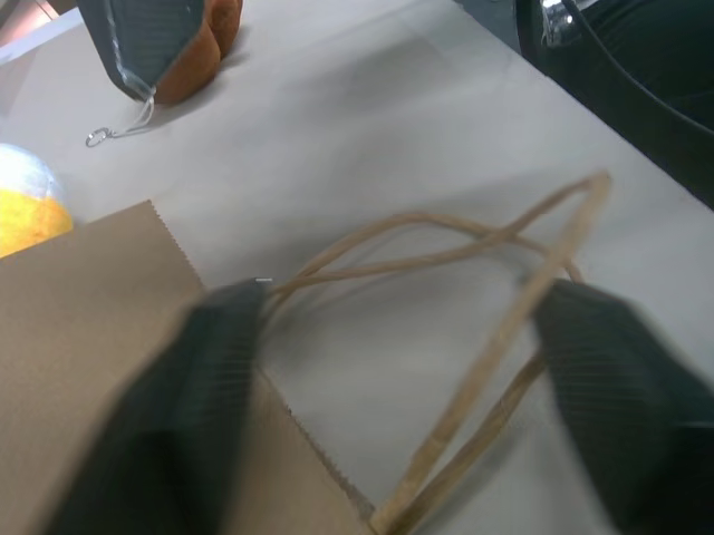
Operator: am i right that point (375, 264) is further from camera than point (386, 20)
(a) No (b) Yes
Robot: a
Operator: In this image, which is closer: point (431, 357) or point (584, 113)?
(a) point (584, 113) (b) point (431, 357)
Robot: b
Operator: I need to know which is nearer the camera, point (577, 148) or point (409, 367).
(a) point (577, 148) (b) point (409, 367)
Robot: b
Operator: does the camera sit more than 0.05 metres from point (54, 331)
(a) No (b) Yes
Robot: b
Operator: How far is point (577, 148) to point (386, 20)?
(a) 0.261 metres (b) 0.163 metres (c) 0.419 metres
Robot: b
